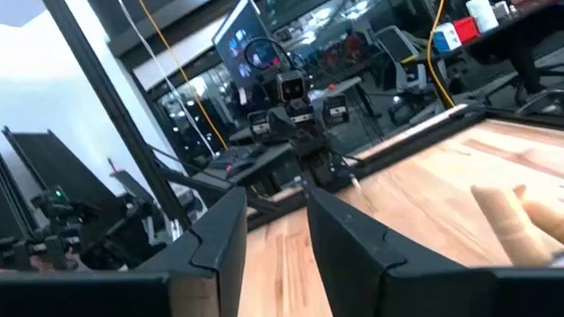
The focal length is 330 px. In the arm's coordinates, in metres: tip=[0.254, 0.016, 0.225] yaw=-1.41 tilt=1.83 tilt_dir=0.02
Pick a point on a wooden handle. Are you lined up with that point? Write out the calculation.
Wooden handle: at (514, 218)
Where the gripper would land if lowered straight down: below the picture
Error right in the picture ≈ 0.096 m
Error up in the picture ≈ 0.052 m
Picture right, in the arm's axes = (cos(yaw), sin(yaw)) = (cos(-1.41), sin(-1.41)) = (0.160, -0.987)
Picture up, in the arm's axes = (-sin(yaw), cos(yaw)) = (0.987, 0.160)
Move = error right × picture right + error up × picture up = 0.096 × (0.160, -0.987) + 0.052 × (0.987, 0.160) = (0.067, -0.086) m
Goal = tip + move = (0.254, 0.016) + (0.067, -0.086) = (0.321, -0.070) m
Distance to move = √(0.067² + (-0.086)²) = 0.109 m
Lined up (within 0.02 m)? 0.109 ≥ 0.02, so no
